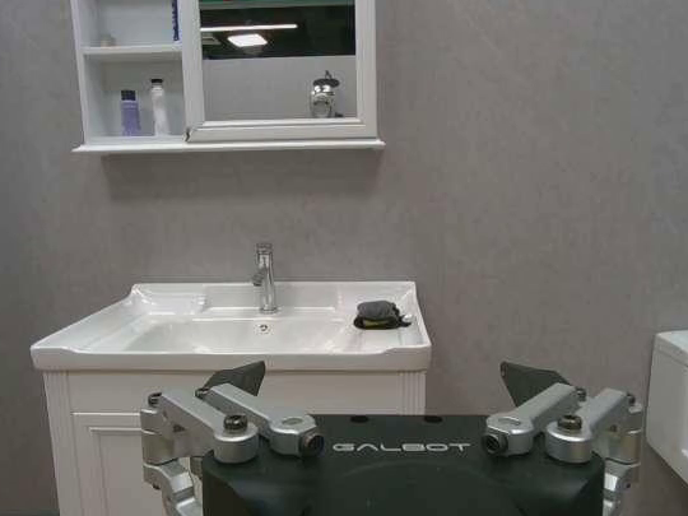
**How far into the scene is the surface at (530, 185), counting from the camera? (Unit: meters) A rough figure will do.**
1.3

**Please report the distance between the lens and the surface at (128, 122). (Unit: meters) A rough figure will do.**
1.3

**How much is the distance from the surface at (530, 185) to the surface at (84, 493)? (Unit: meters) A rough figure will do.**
1.3

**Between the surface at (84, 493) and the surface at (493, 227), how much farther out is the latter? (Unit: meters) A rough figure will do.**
0.3

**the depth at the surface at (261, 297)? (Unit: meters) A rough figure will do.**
1.3

